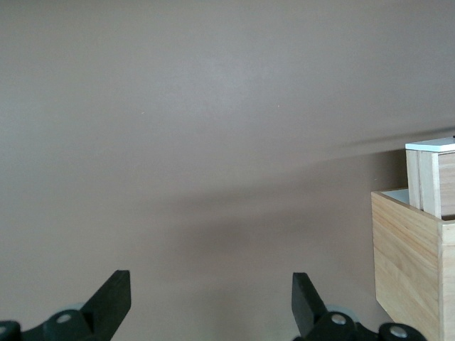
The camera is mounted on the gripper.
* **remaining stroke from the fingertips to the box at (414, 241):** 27.5 centimeters
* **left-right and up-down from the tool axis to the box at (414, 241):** right 31.1 centimeters and down 7.3 centimeters
